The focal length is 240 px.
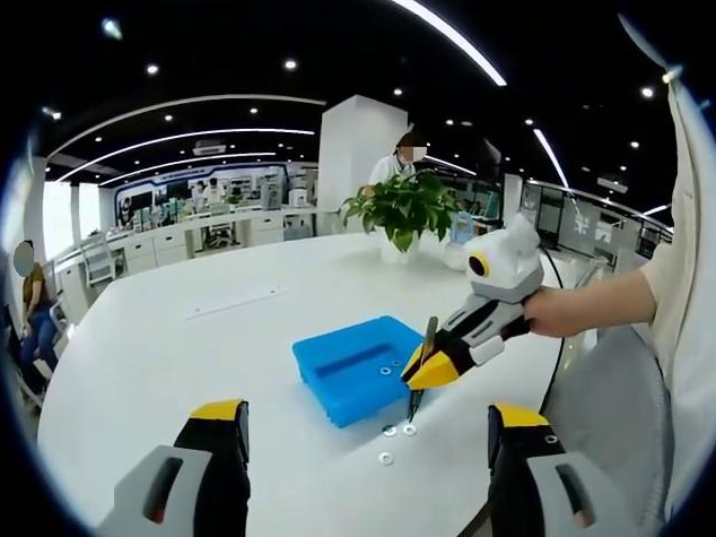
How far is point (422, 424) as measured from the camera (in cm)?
22.6

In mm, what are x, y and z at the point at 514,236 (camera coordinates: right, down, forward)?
(147, -33, 188)

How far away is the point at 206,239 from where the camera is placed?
3.937 meters

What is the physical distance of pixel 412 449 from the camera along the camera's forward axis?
0.194m

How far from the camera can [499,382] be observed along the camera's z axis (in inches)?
11.03

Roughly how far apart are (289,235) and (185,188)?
3060 mm

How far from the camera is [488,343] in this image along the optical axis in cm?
18.0

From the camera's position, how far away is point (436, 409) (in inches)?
9.71

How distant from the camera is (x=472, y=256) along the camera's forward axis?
0.215 metres

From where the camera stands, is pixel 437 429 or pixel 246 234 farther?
pixel 246 234

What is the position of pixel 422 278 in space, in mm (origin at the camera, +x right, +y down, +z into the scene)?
(195, 29, 696)

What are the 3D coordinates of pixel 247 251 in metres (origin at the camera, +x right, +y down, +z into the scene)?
(-0.478, -0.081, 0.955)

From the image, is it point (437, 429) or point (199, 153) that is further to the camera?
point (199, 153)

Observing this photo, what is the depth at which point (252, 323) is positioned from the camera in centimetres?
42.7

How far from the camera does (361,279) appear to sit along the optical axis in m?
0.671

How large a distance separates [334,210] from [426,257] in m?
2.481

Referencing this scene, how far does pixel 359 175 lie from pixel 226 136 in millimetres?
3710

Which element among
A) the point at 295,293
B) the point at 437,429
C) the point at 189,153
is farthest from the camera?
the point at 189,153

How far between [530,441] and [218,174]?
6.172 meters

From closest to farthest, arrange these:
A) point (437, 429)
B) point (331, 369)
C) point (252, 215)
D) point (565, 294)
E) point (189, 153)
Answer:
point (565, 294)
point (437, 429)
point (331, 369)
point (252, 215)
point (189, 153)

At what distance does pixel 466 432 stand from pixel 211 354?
15.65 inches

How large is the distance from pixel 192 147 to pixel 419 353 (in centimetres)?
626.6

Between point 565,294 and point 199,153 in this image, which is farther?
point 199,153
